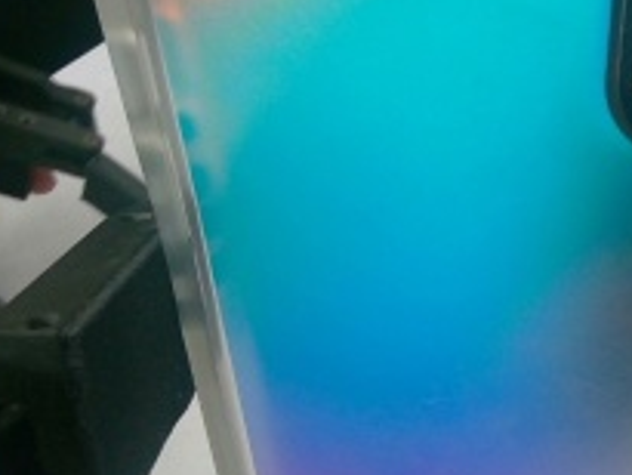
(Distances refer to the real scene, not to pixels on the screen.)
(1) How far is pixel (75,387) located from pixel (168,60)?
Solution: The 3D distance between pixel (75,387) and pixel (168,60) comes to 0.033 m.
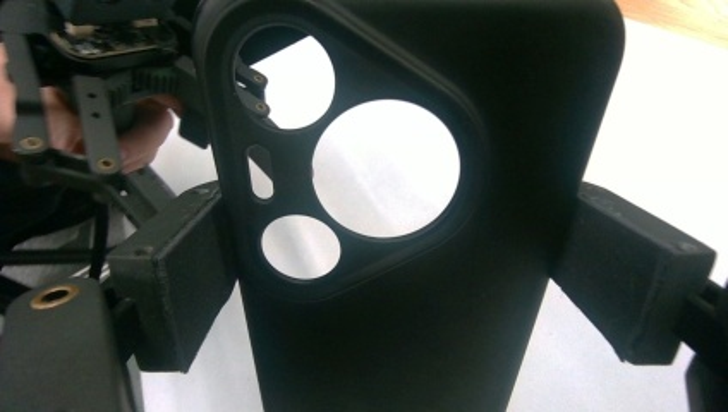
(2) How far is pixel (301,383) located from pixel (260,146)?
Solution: The 3D distance between pixel (301,383) and pixel (260,146) comes to 0.067 m.
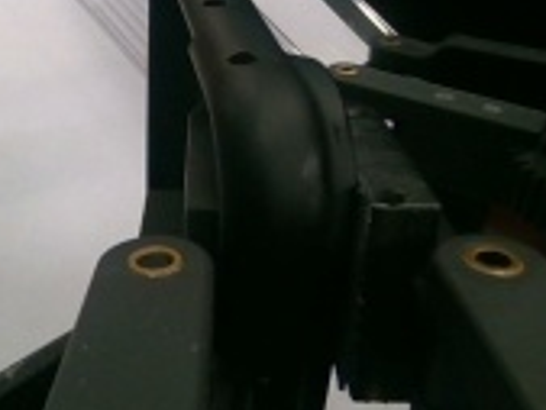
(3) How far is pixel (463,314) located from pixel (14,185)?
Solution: The 3D distance between pixel (463,314) and pixel (14,185) comes to 0.233 m.
